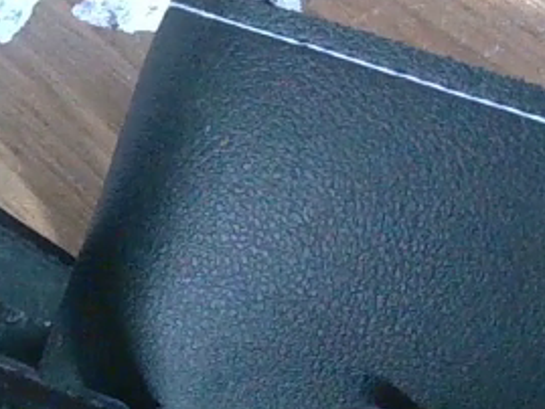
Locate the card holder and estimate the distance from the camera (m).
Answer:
(392, 233), 0.096 m

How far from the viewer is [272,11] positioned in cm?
10.2

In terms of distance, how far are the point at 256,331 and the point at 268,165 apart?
2.2cm

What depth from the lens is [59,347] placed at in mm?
117

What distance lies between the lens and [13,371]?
94 millimetres

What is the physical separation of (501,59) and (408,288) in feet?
0.12

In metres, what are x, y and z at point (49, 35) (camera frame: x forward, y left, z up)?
(0.137, 0.037, 0.028)

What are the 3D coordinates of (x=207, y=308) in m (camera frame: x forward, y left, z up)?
(0.105, 0.008, -0.014)

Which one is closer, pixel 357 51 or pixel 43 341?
pixel 357 51

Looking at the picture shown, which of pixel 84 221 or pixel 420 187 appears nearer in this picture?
pixel 420 187

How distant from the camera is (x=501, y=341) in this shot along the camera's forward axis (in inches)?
3.62

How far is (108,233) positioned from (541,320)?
59mm

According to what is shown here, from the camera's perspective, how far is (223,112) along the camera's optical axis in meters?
0.10

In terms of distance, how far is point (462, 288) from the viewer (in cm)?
9.3

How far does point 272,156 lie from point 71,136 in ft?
0.16

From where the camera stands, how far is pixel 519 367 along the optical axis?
0.300 feet

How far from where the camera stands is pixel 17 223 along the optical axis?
0.392ft

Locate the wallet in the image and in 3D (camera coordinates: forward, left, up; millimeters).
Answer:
(351, 213), at (98, -10, -1)
